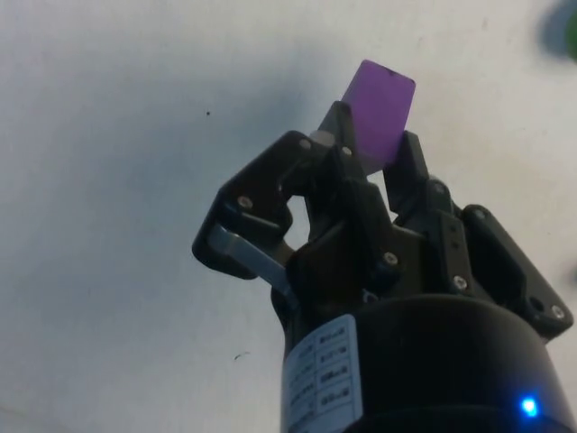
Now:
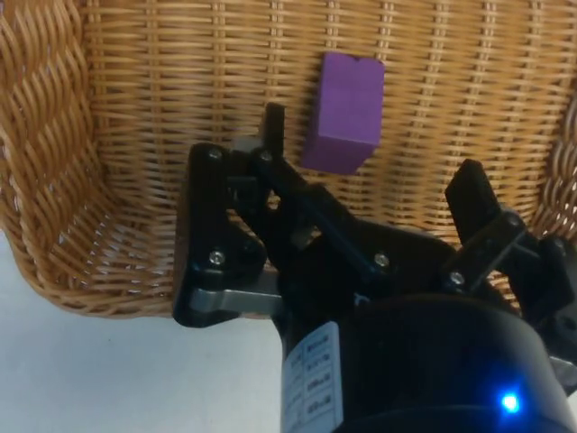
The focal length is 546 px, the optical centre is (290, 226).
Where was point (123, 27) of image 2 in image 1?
out of view
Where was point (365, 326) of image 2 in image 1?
on the gripper
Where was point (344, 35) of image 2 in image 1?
out of view
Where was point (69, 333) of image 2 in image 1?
out of view
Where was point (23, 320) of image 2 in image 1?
out of view
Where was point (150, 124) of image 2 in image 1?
out of view
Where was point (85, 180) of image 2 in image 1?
out of view
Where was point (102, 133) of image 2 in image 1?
out of view
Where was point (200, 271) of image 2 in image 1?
moved
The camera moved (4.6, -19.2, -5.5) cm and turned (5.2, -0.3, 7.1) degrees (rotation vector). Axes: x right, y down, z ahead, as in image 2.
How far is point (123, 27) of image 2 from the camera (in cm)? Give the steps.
Same point in image 1: out of view, so can't triangulate
Depth ≈ 24.8 cm
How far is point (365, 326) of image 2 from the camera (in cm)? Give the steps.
Same point in image 1: it moves with the camera, so can't triangulate
Depth ≈ 11.8 cm
